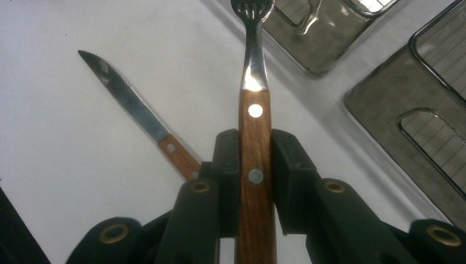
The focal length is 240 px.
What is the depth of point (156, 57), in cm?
20.1
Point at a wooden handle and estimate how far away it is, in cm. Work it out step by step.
Pixel: (185, 162)
Endpoints: (172, 163), (187, 150)
Size in pixels = √((187 - 172)² + (163 - 150)²) = 20 px
True size ≈ 1.4 cm
Depth = focal length × true size / size in pixels = 240 × 1.4 / 20 = 16.8 cm
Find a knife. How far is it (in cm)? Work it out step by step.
Pixel: (122, 90)
Endpoints: (133, 117), (147, 105)
Size in pixels = √((147 - 133)² + (117 - 105)²) = 18 px
True size ≈ 1.4 cm
Depth = focal length × true size / size in pixels = 240 × 1.4 / 18 = 18.7 cm
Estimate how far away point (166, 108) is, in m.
0.19
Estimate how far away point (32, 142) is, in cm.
17.9
